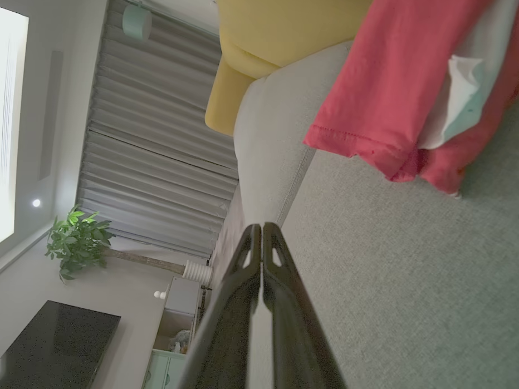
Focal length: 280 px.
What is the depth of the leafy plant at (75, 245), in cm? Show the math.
Actual size ≈ 70.6 cm
Edges: (56, 257), (109, 224)
Size in the image = √((109 − 56)² + (257 − 224)²) = 62 px
Distance from the camera = focal length × actual size ÷ size in the image = 280 × 70.6 ÷ 62 = 318.8 cm
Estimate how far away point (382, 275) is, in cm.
18.5
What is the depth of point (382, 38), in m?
0.17
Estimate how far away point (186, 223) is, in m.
4.02
